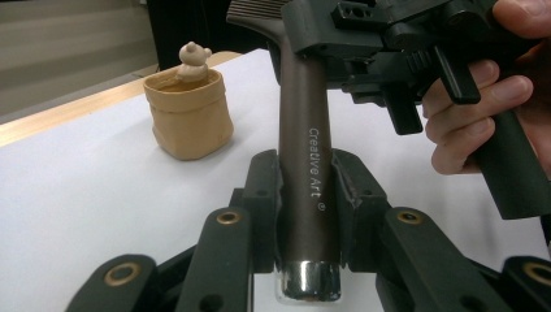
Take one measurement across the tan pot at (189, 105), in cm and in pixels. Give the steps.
True span ≈ 8.4 cm
Edge pixels: (183, 83), (199, 157)
Apparent span = √((199 - 183)² + (157 - 83)²) = 76 px
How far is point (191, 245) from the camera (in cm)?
21.4
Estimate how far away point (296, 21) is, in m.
0.132
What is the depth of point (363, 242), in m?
0.075
